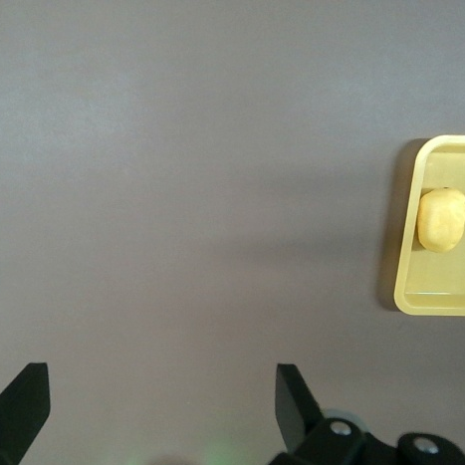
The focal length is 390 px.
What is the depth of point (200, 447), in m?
0.66
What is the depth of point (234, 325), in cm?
60.7
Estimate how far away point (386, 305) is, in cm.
59.4
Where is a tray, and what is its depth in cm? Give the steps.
Location: (459, 281)
Edges: (448, 135), (448, 315)
Size in pixels = 315 - 135 = 180 px
True size ≈ 26.5 cm
Depth = focal length · true size / size in pixels = 390 · 26.5 / 180 = 57.4 cm
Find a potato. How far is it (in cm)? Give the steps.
Location: (441, 206)
Edges: (442, 188), (442, 252)
Size in pixels = 252 - 188 = 64 px
True size ≈ 8.8 cm
Depth = focal length · true size / size in pixels = 390 · 8.8 / 64 = 53.6 cm
